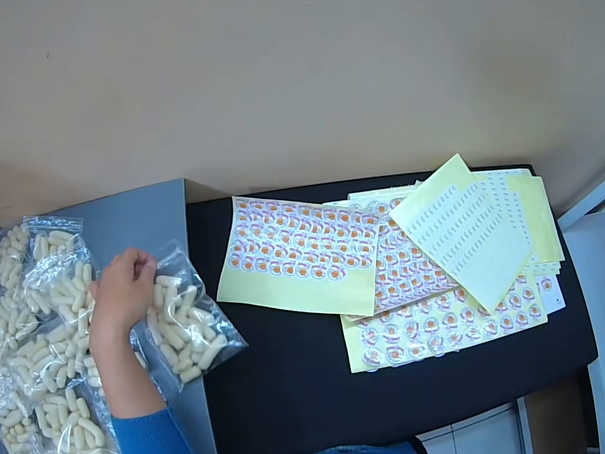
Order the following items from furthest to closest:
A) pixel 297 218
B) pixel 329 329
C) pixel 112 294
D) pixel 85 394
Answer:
pixel 297 218, pixel 329 329, pixel 85 394, pixel 112 294

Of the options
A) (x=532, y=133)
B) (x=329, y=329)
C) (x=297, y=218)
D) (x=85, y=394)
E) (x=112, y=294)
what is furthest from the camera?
(x=532, y=133)

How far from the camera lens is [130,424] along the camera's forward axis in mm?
249

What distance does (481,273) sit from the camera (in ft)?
1.53

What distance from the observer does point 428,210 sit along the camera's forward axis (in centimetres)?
50.8

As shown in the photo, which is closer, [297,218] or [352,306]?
[352,306]

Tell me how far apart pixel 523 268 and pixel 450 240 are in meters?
0.14

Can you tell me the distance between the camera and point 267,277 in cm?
47.4

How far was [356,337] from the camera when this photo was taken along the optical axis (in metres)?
0.44

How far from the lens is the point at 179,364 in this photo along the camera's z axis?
0.35m

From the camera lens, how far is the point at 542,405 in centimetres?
89.3

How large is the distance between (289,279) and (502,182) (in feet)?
1.33

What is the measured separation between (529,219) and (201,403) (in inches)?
22.80

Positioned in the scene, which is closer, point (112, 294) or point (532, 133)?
point (112, 294)

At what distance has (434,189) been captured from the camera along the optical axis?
0.52 metres

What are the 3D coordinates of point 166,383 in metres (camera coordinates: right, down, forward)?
(-0.153, 0.172, 0.343)

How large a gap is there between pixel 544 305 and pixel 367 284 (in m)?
0.31

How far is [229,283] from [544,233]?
0.53m

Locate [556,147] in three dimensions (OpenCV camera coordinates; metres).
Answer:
(0.520, -0.175, 0.574)

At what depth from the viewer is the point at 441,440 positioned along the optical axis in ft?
3.61

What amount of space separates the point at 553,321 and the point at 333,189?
419 millimetres

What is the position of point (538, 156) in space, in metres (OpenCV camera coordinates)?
(0.471, -0.150, 0.580)

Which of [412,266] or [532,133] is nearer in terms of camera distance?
[412,266]
